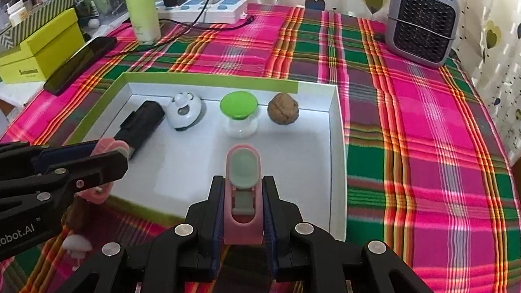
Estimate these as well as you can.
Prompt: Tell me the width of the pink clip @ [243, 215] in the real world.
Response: around 17 mm

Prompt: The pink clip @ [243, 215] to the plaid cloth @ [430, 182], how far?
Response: around 188 mm

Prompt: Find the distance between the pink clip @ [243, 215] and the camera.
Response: around 102 mm

